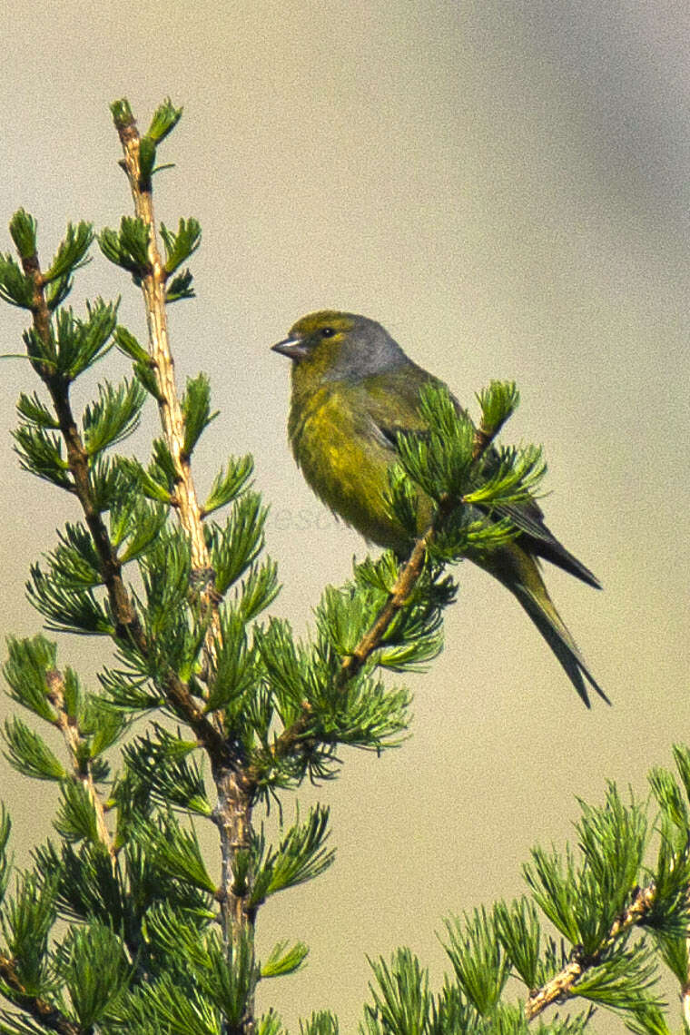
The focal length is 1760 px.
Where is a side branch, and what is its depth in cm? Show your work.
Location: (101, 531)
Endpoints: (22, 261), (216, 759)
Span in pixels = √((216 − 22)² + (759 − 261)²) = 534 px
Actual span ≈ 12.6 cm
Depth = focal length × actual span / span in pixels = 1760 × 12.6 / 534 = 41.5 cm
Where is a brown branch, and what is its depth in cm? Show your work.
Location: (202, 563)
Endpoints: (133, 123), (251, 1022)
Span in pixels = √((251 − 133)² + (1022 − 123)²) = 907 px
Actual span ≈ 23.5 cm
Depth = focal length × actual span / span in pixels = 1760 × 23.5 / 907 = 45.6 cm
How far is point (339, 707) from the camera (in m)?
0.421
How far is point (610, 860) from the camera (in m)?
0.410
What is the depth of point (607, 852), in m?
0.411
